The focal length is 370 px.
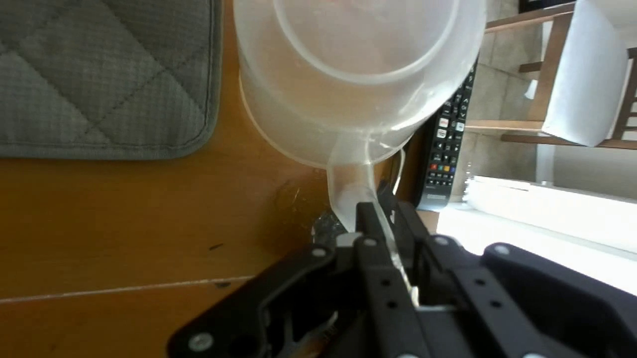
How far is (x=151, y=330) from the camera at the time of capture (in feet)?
0.86

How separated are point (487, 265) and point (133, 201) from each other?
21.6 centimetres

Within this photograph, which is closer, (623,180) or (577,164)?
(623,180)

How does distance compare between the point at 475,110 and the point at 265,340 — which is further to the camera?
the point at 475,110

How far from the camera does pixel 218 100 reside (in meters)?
0.25

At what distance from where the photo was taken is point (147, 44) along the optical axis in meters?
0.22

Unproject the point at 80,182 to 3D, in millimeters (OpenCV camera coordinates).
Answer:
(-147, 0, 223)

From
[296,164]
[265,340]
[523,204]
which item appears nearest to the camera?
[265,340]

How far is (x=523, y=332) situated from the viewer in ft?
0.25

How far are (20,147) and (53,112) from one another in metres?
0.03

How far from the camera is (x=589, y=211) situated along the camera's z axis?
4.234 feet

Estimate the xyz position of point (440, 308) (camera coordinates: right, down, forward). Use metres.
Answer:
(0.032, 0.034, 0.098)

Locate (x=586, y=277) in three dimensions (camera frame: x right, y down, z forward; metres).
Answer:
(0.078, 0.028, 0.108)

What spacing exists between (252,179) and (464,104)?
0.21 metres

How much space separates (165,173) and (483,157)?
1762 mm

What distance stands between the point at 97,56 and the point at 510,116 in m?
1.95

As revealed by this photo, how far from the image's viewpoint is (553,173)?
1897 millimetres

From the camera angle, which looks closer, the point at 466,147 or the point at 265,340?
the point at 265,340

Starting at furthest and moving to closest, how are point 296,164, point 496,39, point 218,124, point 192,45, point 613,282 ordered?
1. point 496,39
2. point 613,282
3. point 296,164
4. point 218,124
5. point 192,45

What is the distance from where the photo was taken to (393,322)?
8.1cm

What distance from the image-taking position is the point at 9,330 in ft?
0.72

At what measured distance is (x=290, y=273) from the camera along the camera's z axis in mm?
108

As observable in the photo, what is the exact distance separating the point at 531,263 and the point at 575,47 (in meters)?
1.47
